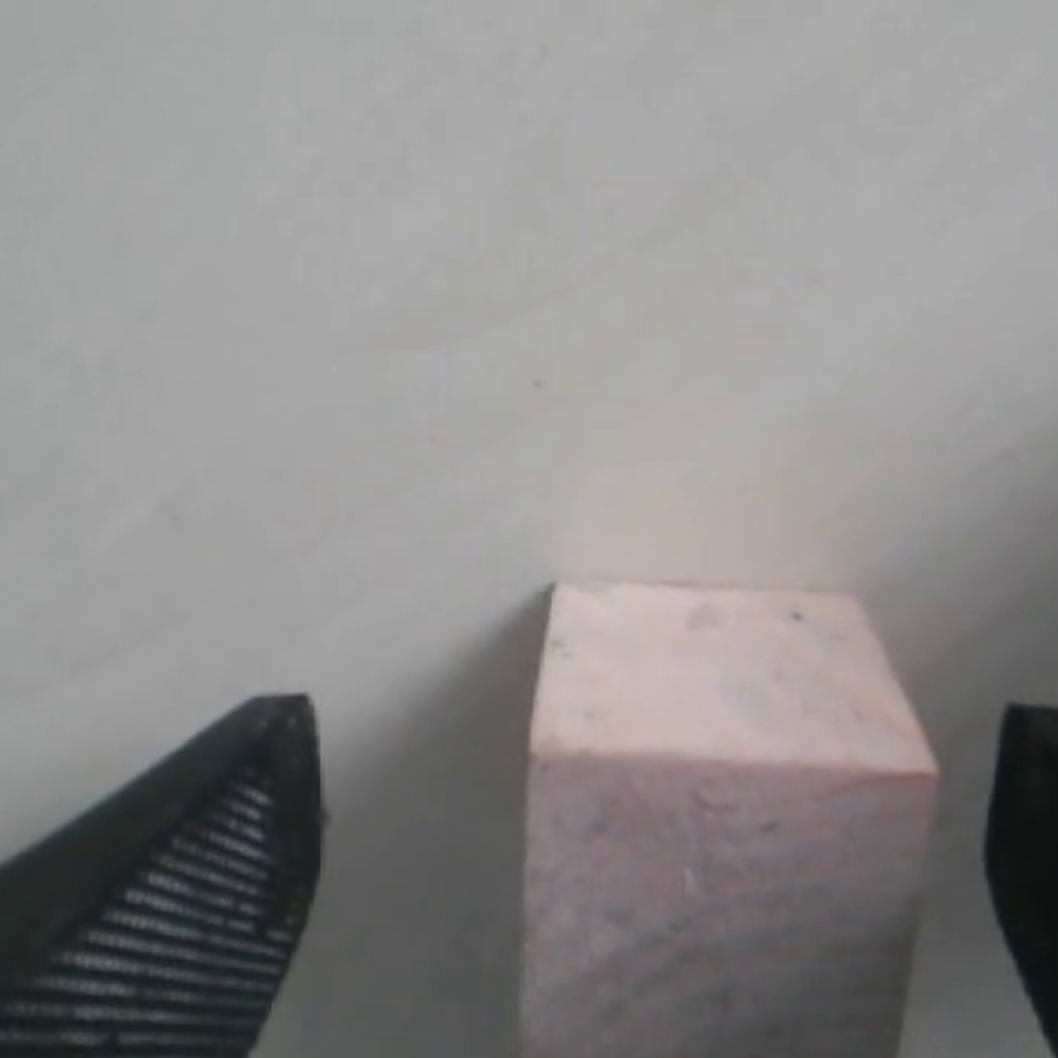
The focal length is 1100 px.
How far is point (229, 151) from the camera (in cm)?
11.9
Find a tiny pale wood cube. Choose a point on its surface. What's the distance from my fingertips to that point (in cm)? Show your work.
Where the fingertips would meet: pixel (672, 782), depth: about 12.0 cm
Tiny pale wood cube: pixel (718, 810), depth: about 9.9 cm
Forward = object depth - fingertip depth = 9.9 - 12.0 = -2.1 cm
Right of the fingertips: about 0.4 cm
Down from the fingertips: about -0.3 cm
Total distance = sqrt(forward^2 + right^2 + down^2) = sqrt((-2.1)^2 + 0.4^2 + (-0.3)^2) = 2.2 cm
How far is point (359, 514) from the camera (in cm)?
13.2
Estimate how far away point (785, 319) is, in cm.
12.5
